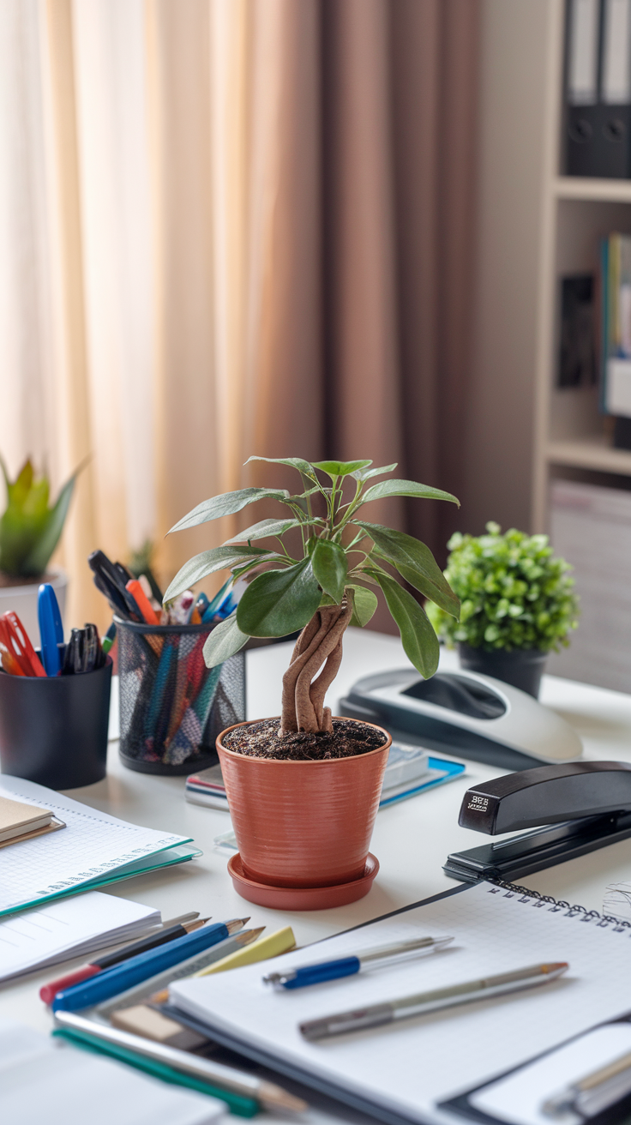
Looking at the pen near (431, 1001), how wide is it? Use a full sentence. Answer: Width-wise, the pen near (431, 1001) comes in at 0.3 in.
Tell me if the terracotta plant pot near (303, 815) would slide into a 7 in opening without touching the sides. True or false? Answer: true
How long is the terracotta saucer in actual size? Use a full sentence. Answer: Judging from the image, the terracotta saucer is about 2.8 in long.
